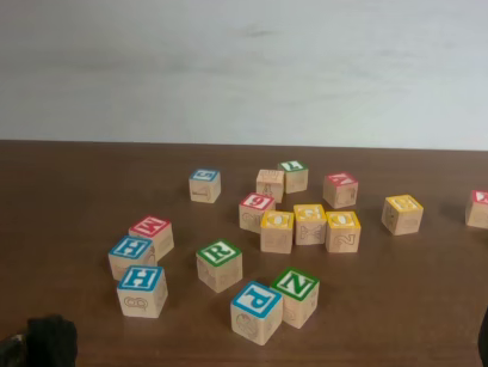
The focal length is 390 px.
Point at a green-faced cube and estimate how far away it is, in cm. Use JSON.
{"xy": [218, 258], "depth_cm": 33.5}
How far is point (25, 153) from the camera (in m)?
0.596
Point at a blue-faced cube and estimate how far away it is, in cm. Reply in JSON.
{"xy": [258, 301], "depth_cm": 29.2}
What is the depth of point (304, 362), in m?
0.282
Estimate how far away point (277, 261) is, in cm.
37.9
